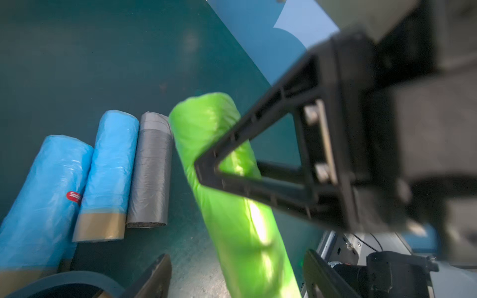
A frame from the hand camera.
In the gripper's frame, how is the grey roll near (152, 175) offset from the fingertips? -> 105mm to the left, 26mm down and 119mm forward
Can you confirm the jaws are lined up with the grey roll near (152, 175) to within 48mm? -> no
